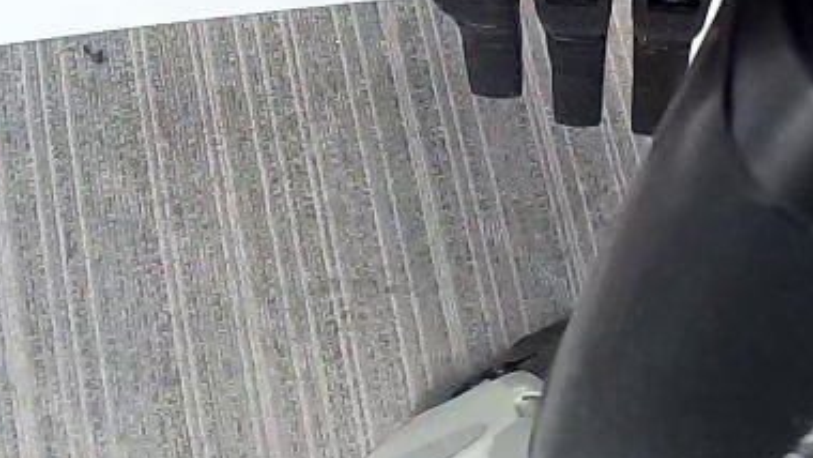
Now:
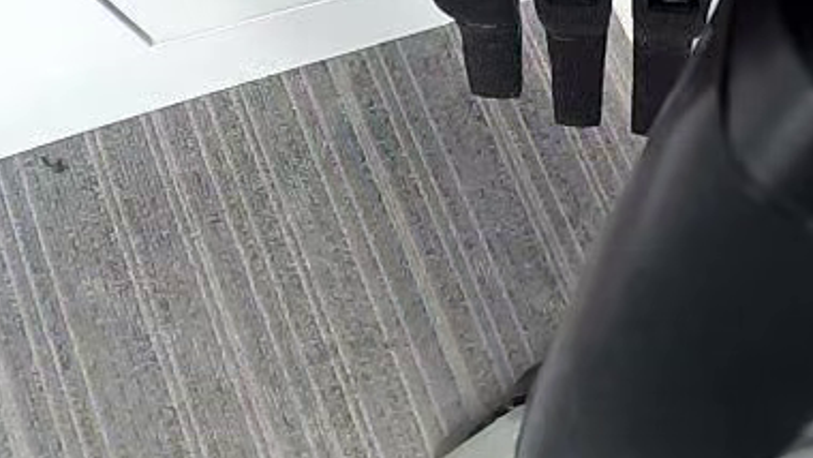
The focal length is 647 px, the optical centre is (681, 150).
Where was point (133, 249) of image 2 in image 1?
[158, 151]
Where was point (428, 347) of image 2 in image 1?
[428, 299]
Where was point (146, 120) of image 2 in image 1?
[192, 28]
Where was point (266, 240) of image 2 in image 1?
[289, 166]
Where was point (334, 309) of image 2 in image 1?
[343, 245]
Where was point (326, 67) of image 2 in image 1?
[376, 8]
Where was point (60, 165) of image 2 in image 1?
[101, 57]
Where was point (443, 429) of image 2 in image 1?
[429, 381]
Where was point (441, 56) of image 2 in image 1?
hidden
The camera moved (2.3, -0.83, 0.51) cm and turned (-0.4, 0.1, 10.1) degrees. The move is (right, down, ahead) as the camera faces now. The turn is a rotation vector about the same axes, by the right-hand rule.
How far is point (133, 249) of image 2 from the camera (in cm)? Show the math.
Same point in image 1: (158, 151)
Lens distortion: small
Corrected for the turn = (158, 151) rotated by (0.4, -0.1, -10.1) degrees = (164, 238)
Shift in x = 164 − 133 = 31 px
Pixels from centre = 164 − 681 = -517 px
Depth = (focal length × move right − pixels from centre × move ahead) / shift = (647 × 2.3 − (-517) × 0.51) / 31 = (1488.1 − (-263.67)) / 31 = 1751.77 / 31 = 56.5 cm
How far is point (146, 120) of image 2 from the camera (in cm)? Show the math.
Same point in image 1: (192, 28)
Lens distortion: small
Corrected for the turn = (192, 28) rotated by (0.4, -0.1, -10.1) degrees = (176, 111)
Shift in x = 176 − 146 = 30 px
Pixels from centre = 176 − 681 = -505 px
Depth = (focal length × move right − pixels from centre × move ahead) / shift = (647 × 2.3 − (-505) × 0.51) / 30 = (1488.1 − (-257.55)) / 30 = 1745.65 / 30 = 58.2 cm
